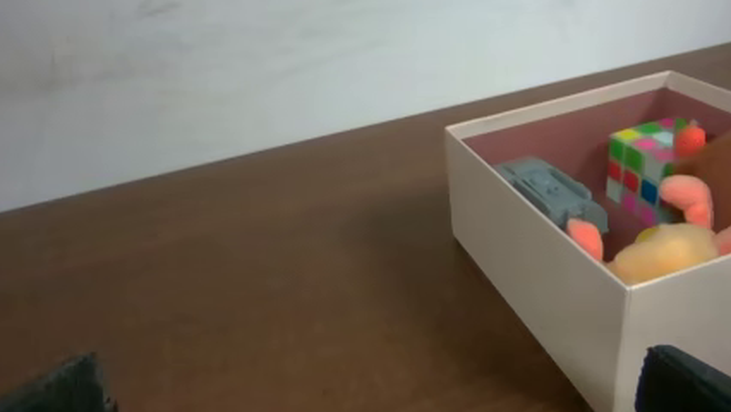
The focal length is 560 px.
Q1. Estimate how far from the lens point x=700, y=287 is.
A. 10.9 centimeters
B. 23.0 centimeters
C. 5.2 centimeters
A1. B. 23.0 centimeters

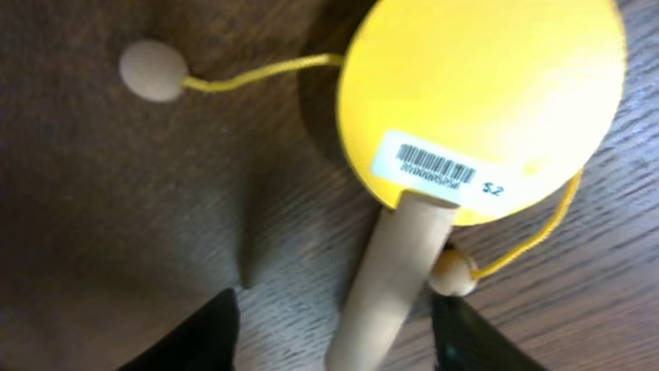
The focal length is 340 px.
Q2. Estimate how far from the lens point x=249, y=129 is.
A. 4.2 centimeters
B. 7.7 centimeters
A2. B. 7.7 centimeters

